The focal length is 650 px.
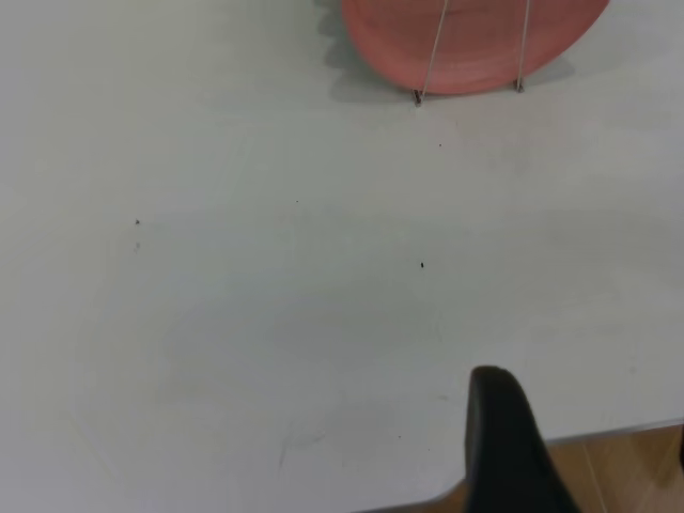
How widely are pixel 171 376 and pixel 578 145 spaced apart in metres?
0.353

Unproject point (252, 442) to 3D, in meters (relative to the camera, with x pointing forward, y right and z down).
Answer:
(0.425, -0.063, 0.116)

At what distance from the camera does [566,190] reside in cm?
50.0

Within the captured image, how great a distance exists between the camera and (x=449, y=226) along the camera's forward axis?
0.490 meters

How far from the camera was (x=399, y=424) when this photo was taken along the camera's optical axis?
1.399 ft

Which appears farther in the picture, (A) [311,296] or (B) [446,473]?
(A) [311,296]

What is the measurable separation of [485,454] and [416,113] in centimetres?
46.9

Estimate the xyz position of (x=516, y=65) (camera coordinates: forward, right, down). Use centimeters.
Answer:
(53.1, 13.5, -16.0)

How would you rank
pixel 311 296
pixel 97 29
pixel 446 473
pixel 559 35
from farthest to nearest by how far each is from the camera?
1. pixel 97 29
2. pixel 559 35
3. pixel 311 296
4. pixel 446 473

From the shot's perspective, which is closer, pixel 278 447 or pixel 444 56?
pixel 278 447

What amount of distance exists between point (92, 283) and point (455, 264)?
0.264 meters

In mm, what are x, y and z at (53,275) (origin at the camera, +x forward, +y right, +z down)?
(483, -216, 8)

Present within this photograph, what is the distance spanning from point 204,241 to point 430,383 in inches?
7.74

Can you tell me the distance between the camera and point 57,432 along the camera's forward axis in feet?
1.419

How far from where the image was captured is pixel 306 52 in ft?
1.872

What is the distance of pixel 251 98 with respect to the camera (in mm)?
550

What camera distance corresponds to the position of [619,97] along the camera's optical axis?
1.766ft

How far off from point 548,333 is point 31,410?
1.152 feet

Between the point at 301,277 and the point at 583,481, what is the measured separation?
22.8cm

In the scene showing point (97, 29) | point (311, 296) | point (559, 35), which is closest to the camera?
point (311, 296)

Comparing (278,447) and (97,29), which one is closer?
(278,447)

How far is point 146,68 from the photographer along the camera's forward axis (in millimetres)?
567

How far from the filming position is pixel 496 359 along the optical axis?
0.443 metres
